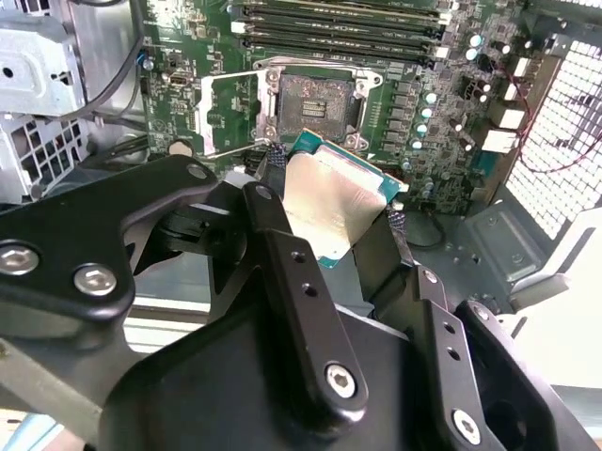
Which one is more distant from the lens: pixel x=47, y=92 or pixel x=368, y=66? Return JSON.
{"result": "pixel x=368, y=66"}
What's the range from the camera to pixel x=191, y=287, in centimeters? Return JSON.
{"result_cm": 24.7}
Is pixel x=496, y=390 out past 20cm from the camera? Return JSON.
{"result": false}
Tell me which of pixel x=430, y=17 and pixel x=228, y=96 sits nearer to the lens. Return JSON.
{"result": "pixel x=430, y=17"}
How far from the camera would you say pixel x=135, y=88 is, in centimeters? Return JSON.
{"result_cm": 31.4}
